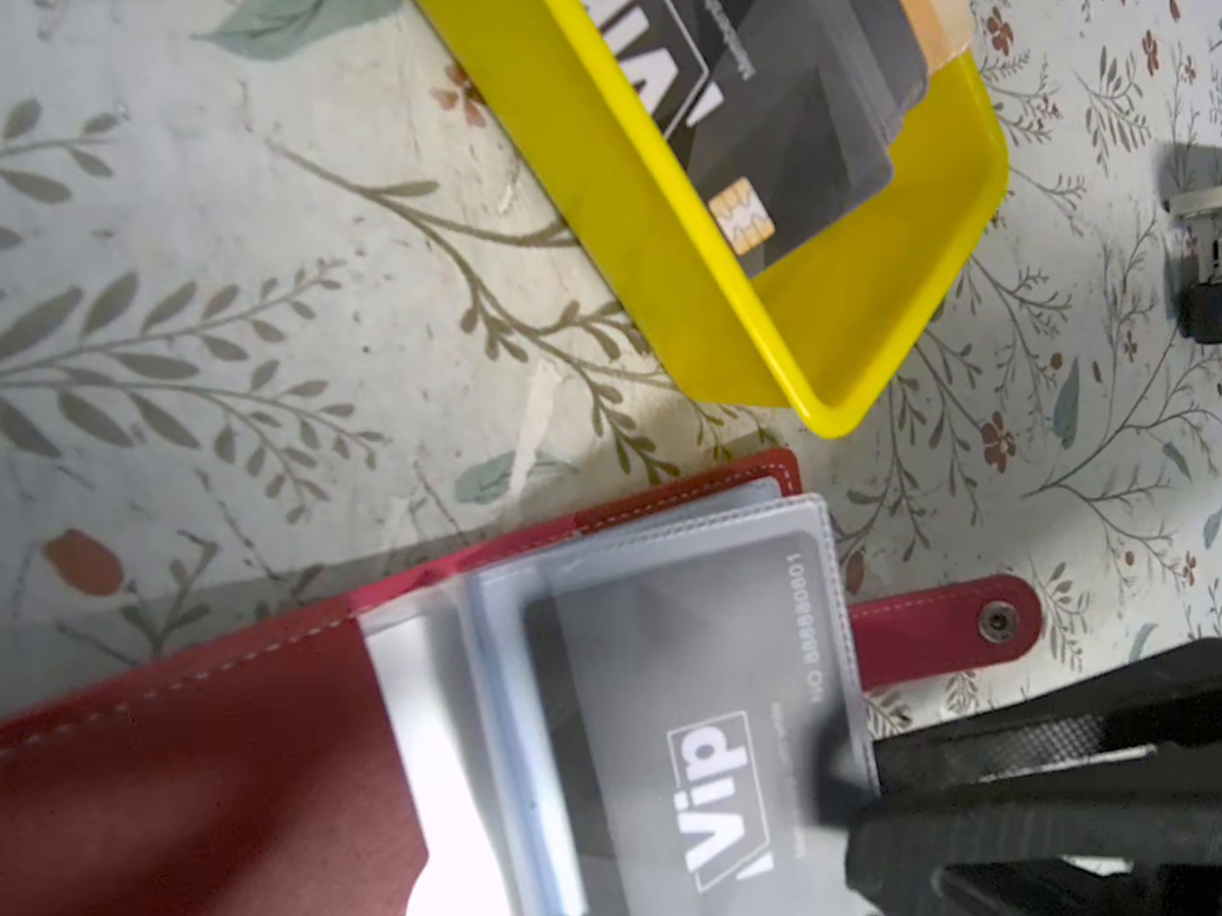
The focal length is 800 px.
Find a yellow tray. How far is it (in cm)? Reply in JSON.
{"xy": [673, 268], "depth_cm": 13.3}
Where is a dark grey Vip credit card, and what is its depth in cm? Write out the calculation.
Position in the image: (688, 692)
Edges: (572, 830), (816, 776)
Span in the image = √((816 − 572)² + (830 − 776)²) = 250 px
True span ≈ 4.0 cm
Depth = focal length × true span ÷ span in the image = 800 × 4.0 ÷ 250 = 12.8 cm
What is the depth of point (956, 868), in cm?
13.2
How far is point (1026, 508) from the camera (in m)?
0.263
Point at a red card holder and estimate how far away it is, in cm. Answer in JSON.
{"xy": [122, 878], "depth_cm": 10.1}
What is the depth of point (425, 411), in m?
0.135
